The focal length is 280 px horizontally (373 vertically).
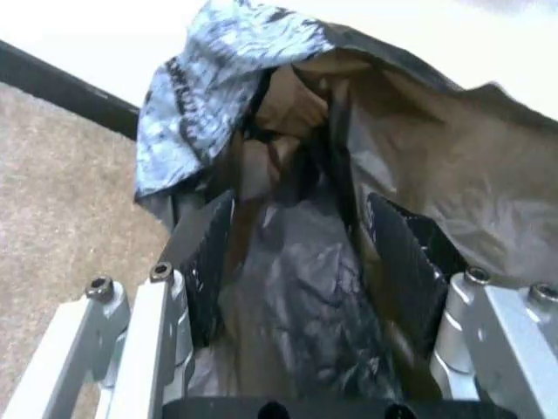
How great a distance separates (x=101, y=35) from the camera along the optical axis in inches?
15.05

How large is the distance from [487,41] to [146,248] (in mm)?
489

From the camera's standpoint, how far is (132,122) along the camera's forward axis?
0.453 metres

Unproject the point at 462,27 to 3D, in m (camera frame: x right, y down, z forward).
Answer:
(0.223, -0.167, 0.335)

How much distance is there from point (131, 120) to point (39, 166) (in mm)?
131

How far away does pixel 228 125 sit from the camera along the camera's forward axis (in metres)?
0.169

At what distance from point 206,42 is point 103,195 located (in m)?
0.331

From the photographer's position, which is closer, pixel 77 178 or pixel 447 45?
pixel 447 45

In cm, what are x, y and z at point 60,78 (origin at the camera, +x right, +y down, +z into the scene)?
(-32.8, -15.3, 42.2)

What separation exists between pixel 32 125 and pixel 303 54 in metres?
0.466

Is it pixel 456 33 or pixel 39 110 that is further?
pixel 39 110

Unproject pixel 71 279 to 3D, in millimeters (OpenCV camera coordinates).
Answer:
(-256, 62, 349)

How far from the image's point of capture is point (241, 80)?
162 millimetres

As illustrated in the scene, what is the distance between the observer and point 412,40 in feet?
1.151

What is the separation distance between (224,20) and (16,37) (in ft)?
1.387

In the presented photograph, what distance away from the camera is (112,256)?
379 mm

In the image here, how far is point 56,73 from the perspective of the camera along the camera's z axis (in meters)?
0.419

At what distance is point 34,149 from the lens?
1.314ft

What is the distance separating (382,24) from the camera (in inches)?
13.52

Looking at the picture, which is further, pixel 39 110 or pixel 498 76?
pixel 39 110

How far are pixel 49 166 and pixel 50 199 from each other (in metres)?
0.044
